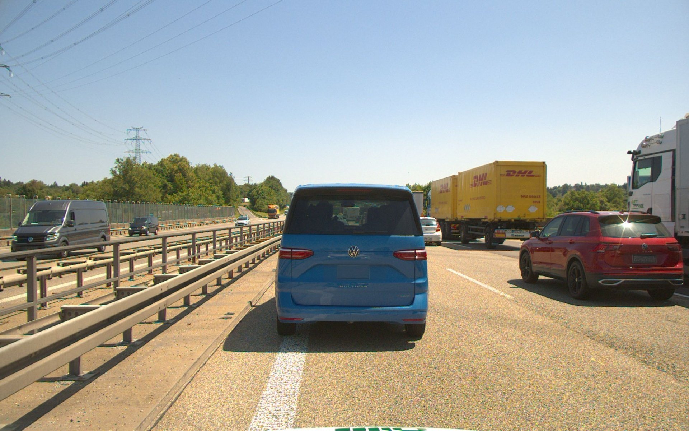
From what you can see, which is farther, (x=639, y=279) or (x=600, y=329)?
(x=639, y=279)

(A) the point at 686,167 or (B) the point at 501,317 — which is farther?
(A) the point at 686,167

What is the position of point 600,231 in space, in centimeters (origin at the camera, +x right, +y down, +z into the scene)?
(461, 34, 1063)

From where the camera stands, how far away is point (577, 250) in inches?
436

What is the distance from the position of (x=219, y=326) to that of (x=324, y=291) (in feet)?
5.40

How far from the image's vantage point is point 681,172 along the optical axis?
42.5 feet

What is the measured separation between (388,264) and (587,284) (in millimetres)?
5637

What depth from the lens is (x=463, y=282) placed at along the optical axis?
13.6 metres

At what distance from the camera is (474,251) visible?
2576 cm

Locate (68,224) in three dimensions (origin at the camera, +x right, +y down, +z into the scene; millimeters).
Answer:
(-13290, 554, 27356)

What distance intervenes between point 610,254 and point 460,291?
2943mm

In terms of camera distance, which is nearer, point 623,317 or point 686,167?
point 623,317

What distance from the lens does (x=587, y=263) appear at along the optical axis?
10.7 metres

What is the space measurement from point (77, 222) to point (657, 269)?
2543cm

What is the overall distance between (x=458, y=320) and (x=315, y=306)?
2.78 meters

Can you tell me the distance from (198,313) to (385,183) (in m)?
3.39

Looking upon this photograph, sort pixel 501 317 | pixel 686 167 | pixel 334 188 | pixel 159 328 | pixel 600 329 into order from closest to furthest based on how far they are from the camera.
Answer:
1. pixel 334 188
2. pixel 159 328
3. pixel 600 329
4. pixel 501 317
5. pixel 686 167

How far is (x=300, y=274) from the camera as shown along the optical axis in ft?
22.0

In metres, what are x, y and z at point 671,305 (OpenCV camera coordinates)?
(5.64, 1.57, 10.17)

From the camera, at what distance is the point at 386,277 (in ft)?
22.1

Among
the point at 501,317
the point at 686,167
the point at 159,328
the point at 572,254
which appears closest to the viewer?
the point at 159,328

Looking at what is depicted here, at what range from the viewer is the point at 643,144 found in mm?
14714

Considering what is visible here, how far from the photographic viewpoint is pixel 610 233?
10.5 metres
